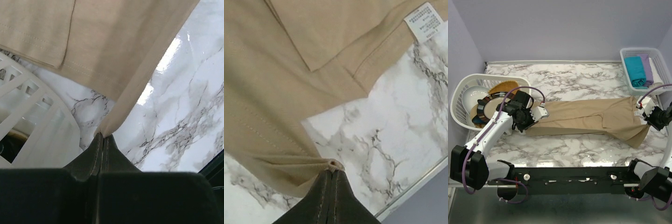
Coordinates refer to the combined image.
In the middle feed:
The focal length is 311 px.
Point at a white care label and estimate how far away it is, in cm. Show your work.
Location: (425, 21)
Opposite edges: (414, 9), (433, 36)
Size in pixels = sqrt((433 - 414)**2 + (36 - 9)**2) = 33 px
Actual size ~ 3.1 cm
Depth = focal length * actual size / size in pixels = 311 * 3.1 / 33 = 29.2 cm
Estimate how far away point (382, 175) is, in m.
0.368
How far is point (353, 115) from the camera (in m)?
0.330
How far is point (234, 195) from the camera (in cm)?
32.7
